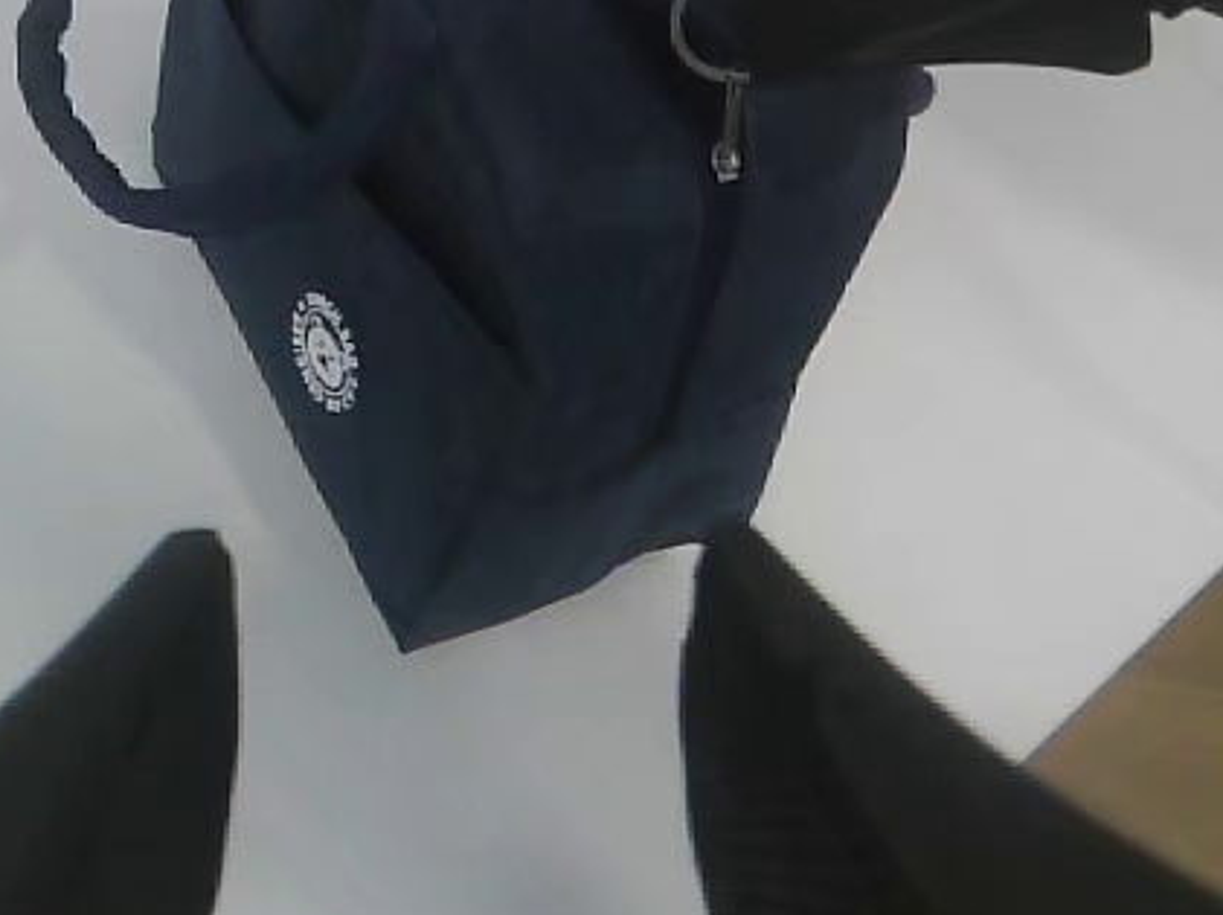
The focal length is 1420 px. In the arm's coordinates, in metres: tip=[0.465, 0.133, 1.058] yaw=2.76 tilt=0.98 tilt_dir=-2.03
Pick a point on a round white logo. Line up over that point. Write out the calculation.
Round white logo: at (332, 355)
Where the gripper would land: below the image
Error right in the image ≈ -0.006 m
Error up in the image ≈ 0.155 m
Image right, in the arm's axes = (cos(yaw), sin(yaw)) = (cos(2.76), sin(2.76)) = (-0.928, 0.372)
Image up, in the arm's axes = (-sin(yaw), cos(yaw)) = (-0.372, -0.928)
Move = error right × image right + error up × image up = -0.006 × (-0.928, 0.372) + 0.155 × (-0.372, -0.928) = (-0.052, -0.146) m
Goal = tip + move = (0.465, 0.133) + (-0.052, -0.146) = (0.413, -0.013) m
Distance to move = √((-0.052)² + (-0.146)²) = 0.155 m
Lined up before moving (within 0.02 m)? 0.155 ≥ 0.02, so no
